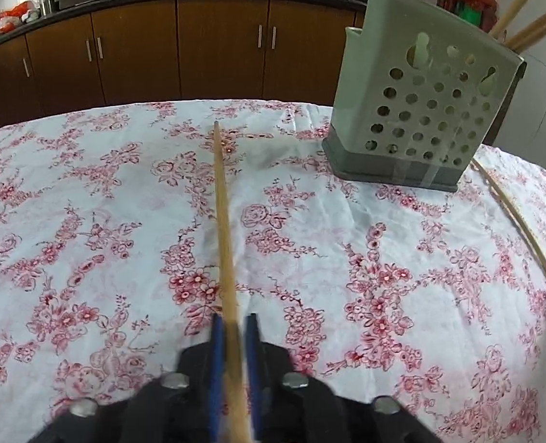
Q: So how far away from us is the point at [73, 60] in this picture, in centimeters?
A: 97.8 cm
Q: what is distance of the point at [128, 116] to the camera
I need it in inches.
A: 10.2 in
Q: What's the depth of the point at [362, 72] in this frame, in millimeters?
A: 166 mm
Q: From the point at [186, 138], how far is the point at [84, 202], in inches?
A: 4.0 in
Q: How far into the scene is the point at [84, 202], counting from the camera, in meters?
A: 0.168 m
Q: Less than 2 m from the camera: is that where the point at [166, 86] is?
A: Yes
